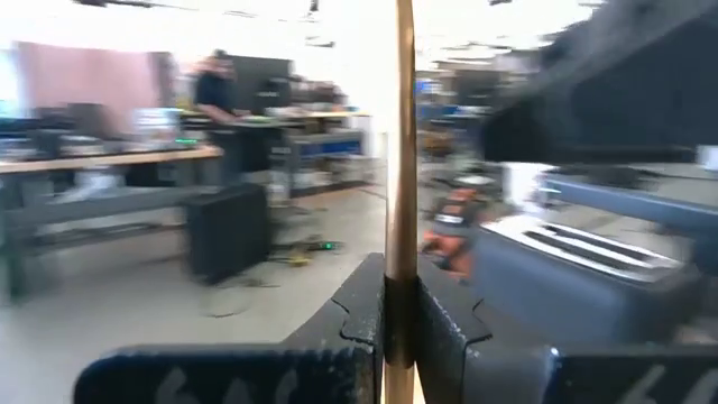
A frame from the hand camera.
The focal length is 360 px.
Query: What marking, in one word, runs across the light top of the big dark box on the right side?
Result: Stripes
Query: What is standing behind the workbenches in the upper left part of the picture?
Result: A person
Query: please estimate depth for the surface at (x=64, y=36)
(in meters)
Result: It's 3.10 meters away.
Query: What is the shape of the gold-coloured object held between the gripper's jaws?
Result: A long, thin rod
